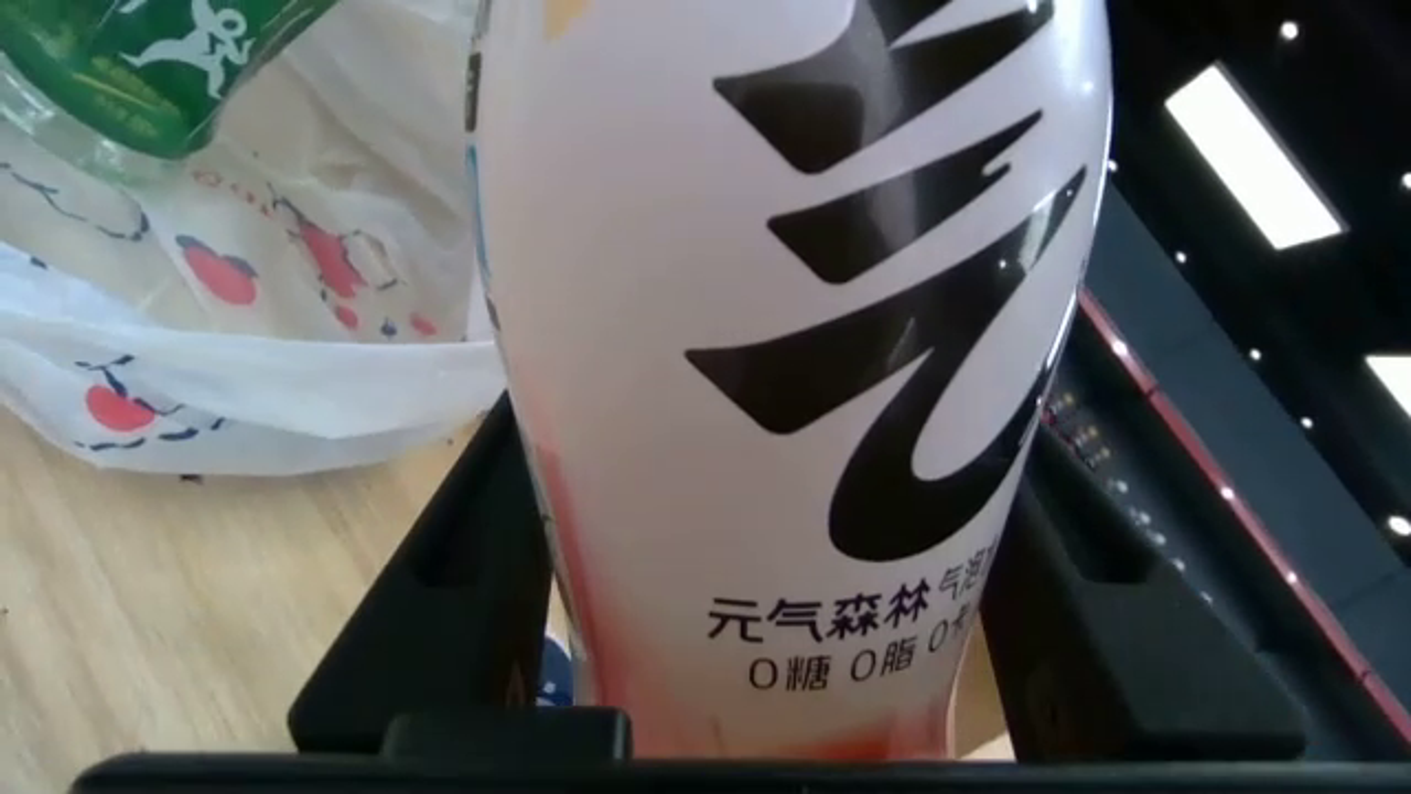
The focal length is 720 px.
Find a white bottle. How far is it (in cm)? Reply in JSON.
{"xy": [792, 331], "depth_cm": 5.8}
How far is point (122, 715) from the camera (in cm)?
16.0
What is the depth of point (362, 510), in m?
0.27
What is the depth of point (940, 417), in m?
0.07
